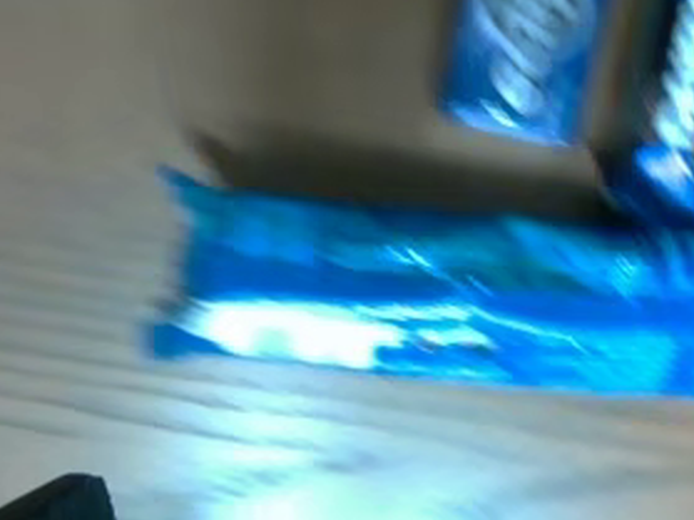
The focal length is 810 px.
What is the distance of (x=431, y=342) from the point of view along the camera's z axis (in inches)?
8.08

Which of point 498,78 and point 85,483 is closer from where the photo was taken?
point 85,483

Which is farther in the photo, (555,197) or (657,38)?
(555,197)

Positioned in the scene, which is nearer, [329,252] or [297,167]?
[329,252]

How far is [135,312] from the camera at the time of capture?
247mm

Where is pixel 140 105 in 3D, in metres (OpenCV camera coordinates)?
(-0.057, -0.044, 0.241)

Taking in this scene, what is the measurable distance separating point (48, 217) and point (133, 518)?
92mm

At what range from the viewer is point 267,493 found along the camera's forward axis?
253 mm

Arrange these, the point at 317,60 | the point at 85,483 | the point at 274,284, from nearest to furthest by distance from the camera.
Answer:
the point at 85,483, the point at 274,284, the point at 317,60

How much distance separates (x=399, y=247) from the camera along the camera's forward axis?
206mm

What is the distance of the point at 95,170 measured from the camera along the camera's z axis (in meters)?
0.243

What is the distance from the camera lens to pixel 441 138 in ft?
0.786

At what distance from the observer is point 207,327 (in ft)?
0.681

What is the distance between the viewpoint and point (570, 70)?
216mm

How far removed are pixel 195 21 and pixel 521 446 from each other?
160mm

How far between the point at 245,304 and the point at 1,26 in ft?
0.359

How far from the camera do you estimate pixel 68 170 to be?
0.799ft

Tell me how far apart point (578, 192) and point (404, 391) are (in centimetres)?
8.1

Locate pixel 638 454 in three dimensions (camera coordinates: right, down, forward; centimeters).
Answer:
(9.3, 6.2, 24.9)

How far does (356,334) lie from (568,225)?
0.066m

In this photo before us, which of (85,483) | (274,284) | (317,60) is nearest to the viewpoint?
(85,483)

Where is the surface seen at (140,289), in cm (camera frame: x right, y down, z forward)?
(-5.8, 0.8, 24.7)

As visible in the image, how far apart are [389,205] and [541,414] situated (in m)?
0.081
